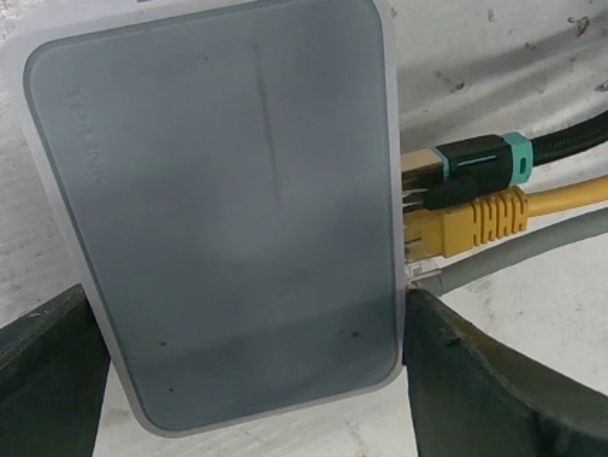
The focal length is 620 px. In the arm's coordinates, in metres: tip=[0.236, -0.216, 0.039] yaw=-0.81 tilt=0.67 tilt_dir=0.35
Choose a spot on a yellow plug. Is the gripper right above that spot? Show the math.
Yellow plug: at (442, 232)
Spot straight below the gripper: (253, 298)
Error right in the image ≈ 0.043 m
Error up in the image ≈ 0.017 m
Image right, in the arm's axes = (cos(yaw), sin(yaw)) = (cos(-0.81), sin(-0.81)) = (0.689, -0.724)
Image up, in the arm's axes = (-sin(yaw), cos(yaw)) = (0.724, 0.689)
Move = error right × image right + error up × image up = 0.043 × (0.689, -0.724) + 0.017 × (0.724, 0.689) = (0.042, -0.019) m
Goal = tip + move = (0.236, -0.216) + (0.042, -0.019) = (0.278, -0.235) m
Distance to move = √(0.042² + (-0.019)²) = 0.046 m
Lined up (within 0.02 m)? 0.046 ≥ 0.02, so no
